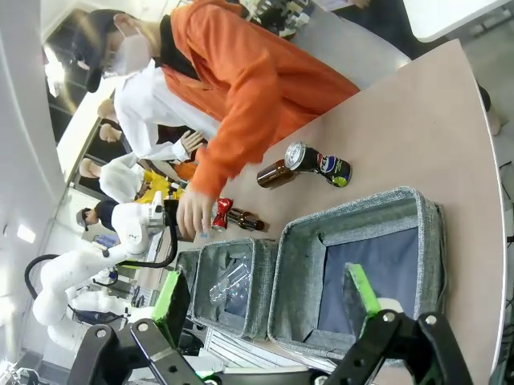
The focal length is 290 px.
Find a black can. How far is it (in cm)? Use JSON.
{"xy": [302, 158], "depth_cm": 51.3}
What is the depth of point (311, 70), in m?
0.725
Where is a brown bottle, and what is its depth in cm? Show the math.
Location: (275, 176)
Edge pixels: (269, 166), (280, 185)
Apparent size = √((280 - 269)² + (185 - 166)²) = 22 px
Physical size ≈ 6.1 cm
Depth = focal length · physical size / apparent size = 290 · 6.1 / 22 = 80.4 cm
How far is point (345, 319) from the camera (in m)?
0.438
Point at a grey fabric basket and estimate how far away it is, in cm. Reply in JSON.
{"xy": [217, 254], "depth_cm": 83.9}
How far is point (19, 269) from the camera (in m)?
3.299
